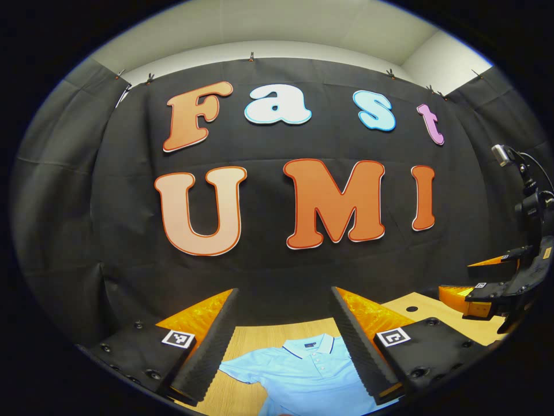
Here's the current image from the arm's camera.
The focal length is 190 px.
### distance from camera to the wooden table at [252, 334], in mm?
The depth is 555 mm.

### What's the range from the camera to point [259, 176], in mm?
570 mm from the camera.

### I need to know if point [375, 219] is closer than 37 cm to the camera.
No.

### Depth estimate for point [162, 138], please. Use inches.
The camera is 21.3 in from point [162, 138].

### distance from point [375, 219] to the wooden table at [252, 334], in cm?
I get 67.8 cm.

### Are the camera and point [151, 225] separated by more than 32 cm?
Yes.

